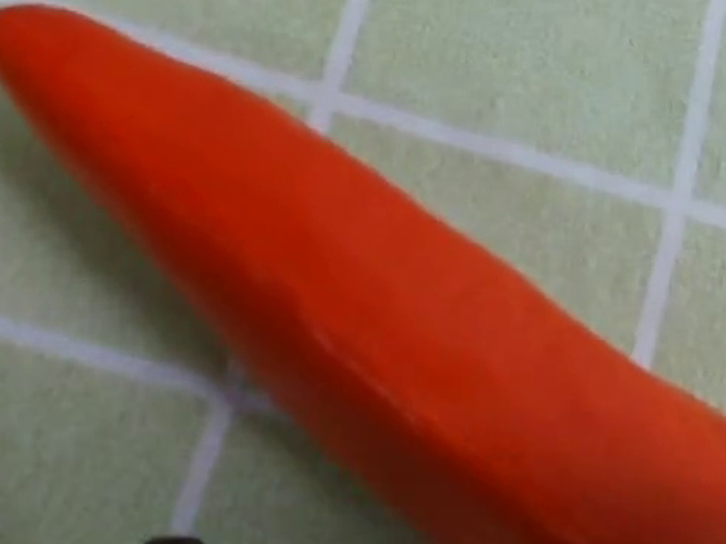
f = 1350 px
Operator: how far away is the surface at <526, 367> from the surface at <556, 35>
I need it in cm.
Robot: 5.9
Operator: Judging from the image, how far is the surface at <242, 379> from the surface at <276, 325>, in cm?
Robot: 2.1
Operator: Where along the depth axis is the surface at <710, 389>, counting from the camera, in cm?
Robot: 16.6
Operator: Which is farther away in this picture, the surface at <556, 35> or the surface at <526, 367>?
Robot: surface at <556, 35>
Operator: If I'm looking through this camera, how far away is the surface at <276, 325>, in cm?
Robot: 14.3
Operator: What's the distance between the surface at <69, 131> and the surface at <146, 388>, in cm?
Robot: 3.0
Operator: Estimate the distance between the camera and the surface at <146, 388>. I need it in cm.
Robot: 16.0
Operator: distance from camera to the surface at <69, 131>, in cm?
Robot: 15.3
